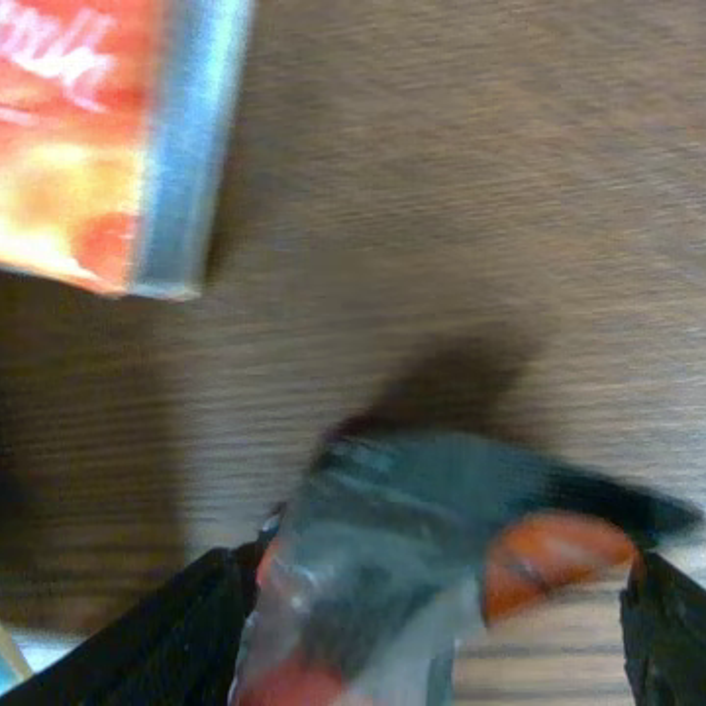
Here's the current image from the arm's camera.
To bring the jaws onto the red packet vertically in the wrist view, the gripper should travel 65 millimetres up.
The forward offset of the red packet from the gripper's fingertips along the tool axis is 27 millimetres.
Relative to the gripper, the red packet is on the left.
